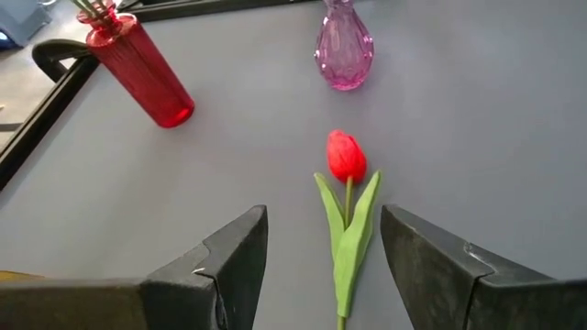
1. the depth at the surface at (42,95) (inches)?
80.3 inches
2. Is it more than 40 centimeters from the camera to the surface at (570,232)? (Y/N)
N
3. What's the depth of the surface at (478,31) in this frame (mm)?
333 millimeters
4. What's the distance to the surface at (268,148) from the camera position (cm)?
30.0 centimeters
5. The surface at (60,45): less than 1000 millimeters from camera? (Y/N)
Y
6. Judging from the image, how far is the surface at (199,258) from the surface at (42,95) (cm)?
268.2 centimeters
